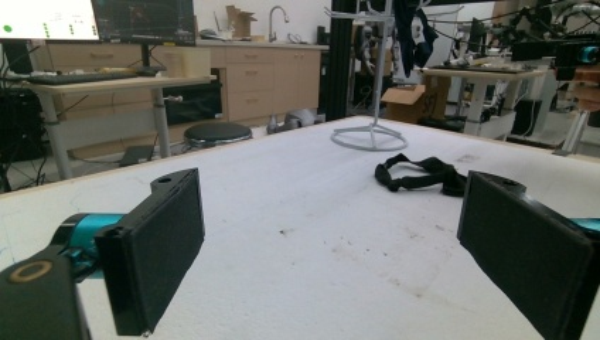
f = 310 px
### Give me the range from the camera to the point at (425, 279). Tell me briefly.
The point at (425, 279) sits about 0.22 metres away.

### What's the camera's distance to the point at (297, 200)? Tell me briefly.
It's roughly 0.33 metres from the lens.

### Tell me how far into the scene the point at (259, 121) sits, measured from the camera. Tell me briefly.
Looks like 3.26 metres.

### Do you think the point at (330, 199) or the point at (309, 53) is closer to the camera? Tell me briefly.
The point at (330, 199) is the nearer one.

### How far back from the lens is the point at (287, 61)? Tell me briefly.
Its depth is about 3.28 metres.

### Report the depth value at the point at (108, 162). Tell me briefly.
Roughly 2.21 metres from the viewpoint.

